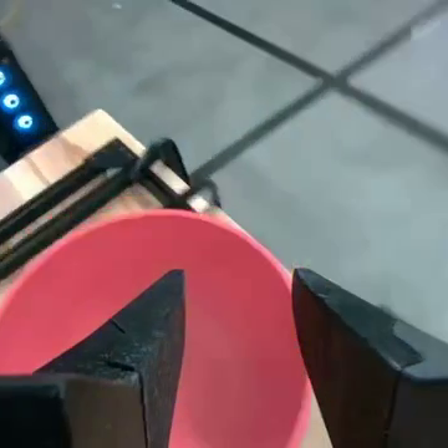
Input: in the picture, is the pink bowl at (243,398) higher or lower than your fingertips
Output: Lower.
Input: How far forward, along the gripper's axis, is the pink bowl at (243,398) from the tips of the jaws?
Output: Roughly 7.5 cm.
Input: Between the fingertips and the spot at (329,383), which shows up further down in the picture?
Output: The spot at (329,383).
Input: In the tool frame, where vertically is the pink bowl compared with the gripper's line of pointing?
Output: Down: 10.8 cm.
